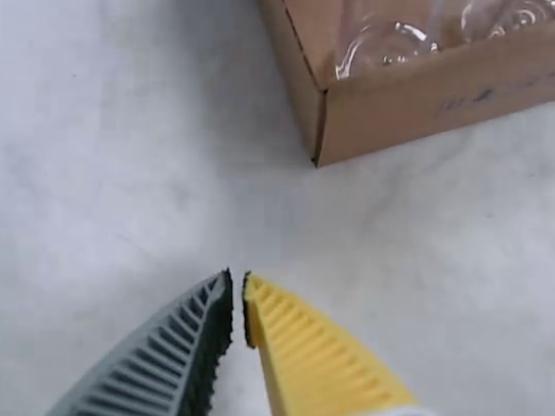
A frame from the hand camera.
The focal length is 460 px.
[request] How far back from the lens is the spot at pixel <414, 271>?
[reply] About 16.6 centimeters from the camera.
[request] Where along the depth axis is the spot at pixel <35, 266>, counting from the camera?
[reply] Close to 17.3 centimeters.
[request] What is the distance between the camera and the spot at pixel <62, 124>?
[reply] 18.5 centimeters, roughly.
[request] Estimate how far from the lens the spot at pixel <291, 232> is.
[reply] Around 17.2 centimeters.
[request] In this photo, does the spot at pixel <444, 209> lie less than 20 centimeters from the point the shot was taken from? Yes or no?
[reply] Yes.
